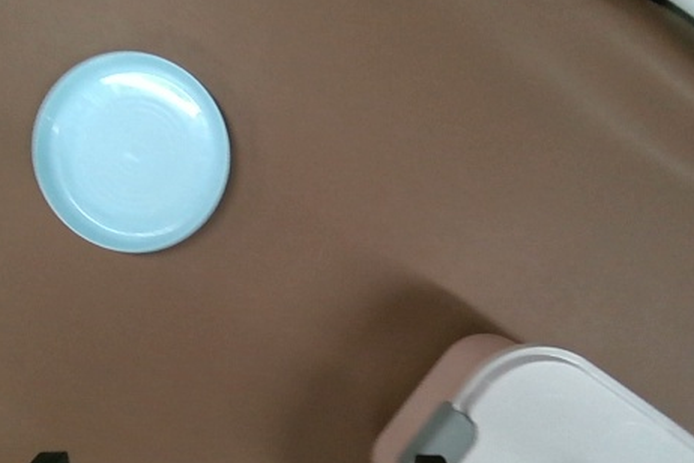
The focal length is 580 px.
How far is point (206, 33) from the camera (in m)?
0.55
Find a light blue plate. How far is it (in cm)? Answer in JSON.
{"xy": [131, 143], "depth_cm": 55.7}
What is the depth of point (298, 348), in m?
0.59
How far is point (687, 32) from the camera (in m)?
0.54
